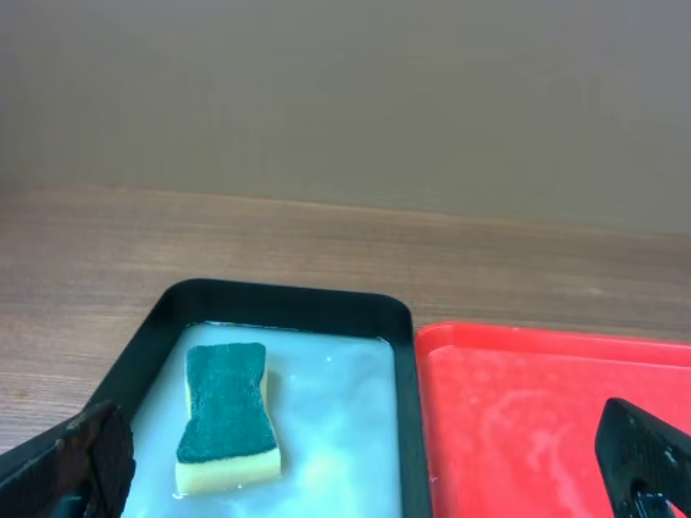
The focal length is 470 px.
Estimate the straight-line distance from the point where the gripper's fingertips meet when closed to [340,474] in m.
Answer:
0.200

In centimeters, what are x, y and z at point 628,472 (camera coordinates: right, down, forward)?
(5.1, 3.9, 8.2)

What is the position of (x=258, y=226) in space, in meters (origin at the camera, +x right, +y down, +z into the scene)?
(-0.102, -0.038, 0.553)

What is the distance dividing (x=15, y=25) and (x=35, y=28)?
22mm

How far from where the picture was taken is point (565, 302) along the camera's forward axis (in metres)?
0.454

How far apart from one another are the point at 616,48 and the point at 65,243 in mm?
638

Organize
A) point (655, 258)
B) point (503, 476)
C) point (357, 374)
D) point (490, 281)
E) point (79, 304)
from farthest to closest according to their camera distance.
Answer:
point (655, 258) > point (490, 281) > point (79, 304) > point (357, 374) > point (503, 476)

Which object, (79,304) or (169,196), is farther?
(169,196)

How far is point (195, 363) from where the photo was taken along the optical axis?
303mm

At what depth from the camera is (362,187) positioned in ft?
2.033

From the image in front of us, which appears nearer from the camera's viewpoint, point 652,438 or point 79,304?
point 652,438

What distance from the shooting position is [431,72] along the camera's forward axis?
1.784 feet

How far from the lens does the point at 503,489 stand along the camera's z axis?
271 millimetres

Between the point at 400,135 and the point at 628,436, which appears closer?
the point at 628,436

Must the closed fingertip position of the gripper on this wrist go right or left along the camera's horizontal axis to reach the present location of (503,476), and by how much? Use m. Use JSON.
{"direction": "right", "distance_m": 0.093}

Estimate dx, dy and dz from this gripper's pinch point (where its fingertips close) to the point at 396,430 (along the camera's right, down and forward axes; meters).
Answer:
(0.030, 0.077, 0.206)

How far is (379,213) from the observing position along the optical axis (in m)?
0.605

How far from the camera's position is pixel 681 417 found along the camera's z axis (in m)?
0.327

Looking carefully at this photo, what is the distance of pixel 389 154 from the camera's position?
59.5 cm

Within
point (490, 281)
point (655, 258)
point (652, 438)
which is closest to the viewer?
point (652, 438)

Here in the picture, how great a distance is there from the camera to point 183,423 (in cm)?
29.7

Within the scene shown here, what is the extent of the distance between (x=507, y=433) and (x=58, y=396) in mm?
299

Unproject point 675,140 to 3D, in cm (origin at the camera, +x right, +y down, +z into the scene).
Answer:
(41.6, -15.0, 56.6)

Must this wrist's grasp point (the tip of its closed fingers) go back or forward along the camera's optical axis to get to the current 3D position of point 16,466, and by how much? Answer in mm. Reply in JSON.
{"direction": "back", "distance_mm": 26}

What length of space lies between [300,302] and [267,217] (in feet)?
0.743

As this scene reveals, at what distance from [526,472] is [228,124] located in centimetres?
49.9

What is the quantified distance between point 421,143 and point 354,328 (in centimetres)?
30.2
